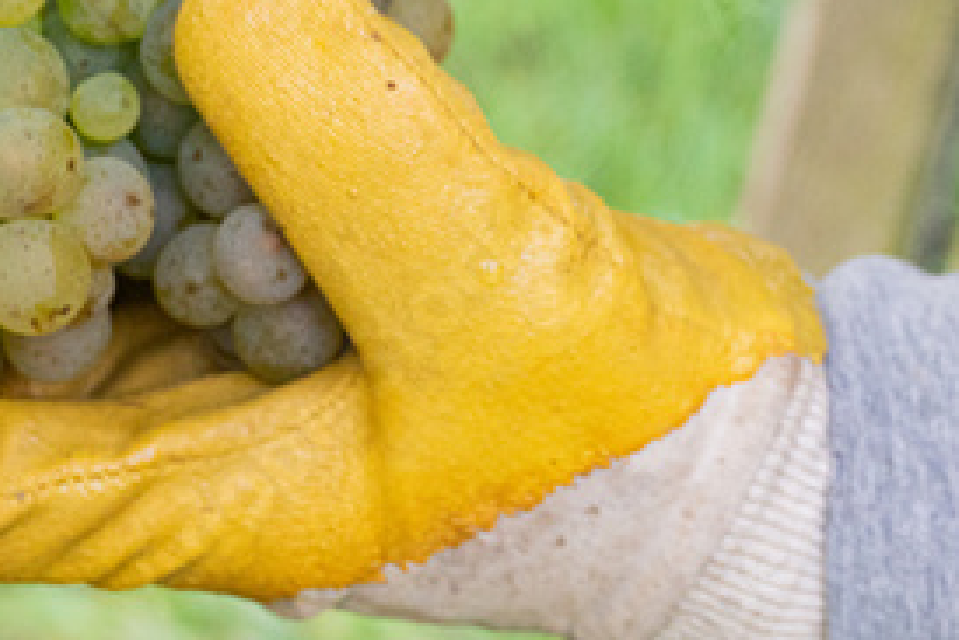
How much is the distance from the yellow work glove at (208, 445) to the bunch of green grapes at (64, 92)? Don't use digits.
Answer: seven centimetres
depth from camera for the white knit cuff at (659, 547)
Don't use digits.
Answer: forty-five centimetres
